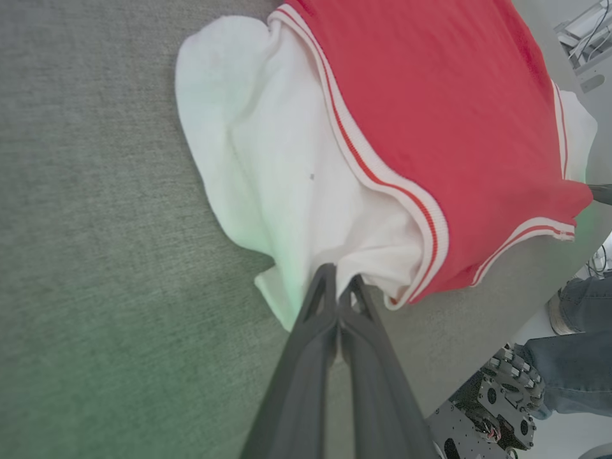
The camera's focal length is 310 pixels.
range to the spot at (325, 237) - 12.1 centimetres
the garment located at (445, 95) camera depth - 20.4 centimetres
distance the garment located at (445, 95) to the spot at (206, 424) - 22.5 centimetres
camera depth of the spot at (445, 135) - 19.3 centimetres
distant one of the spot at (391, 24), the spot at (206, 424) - The spot at (391, 24)
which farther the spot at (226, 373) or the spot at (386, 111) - The spot at (386, 111)
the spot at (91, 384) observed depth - 10.1 centimetres
